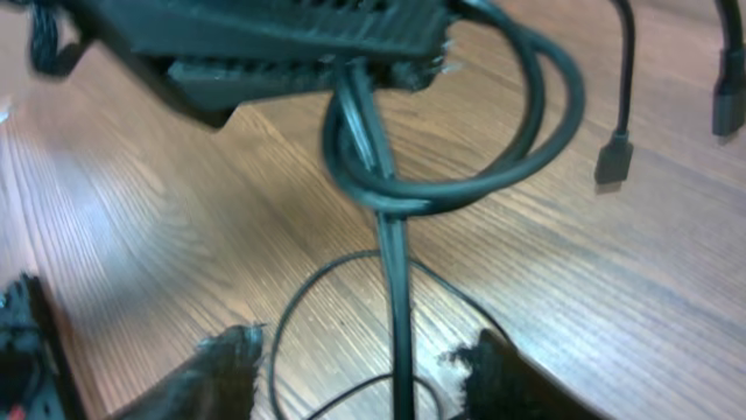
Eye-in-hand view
Question: How far does the hand need to go straight ahead to be even with the small plug at (614, 156)? A rough figure will do.
Answer: Approximately 26 centimetres

Question: Tell me whether the small plug at (614, 156) is left or right of the end effector.
Answer: Right

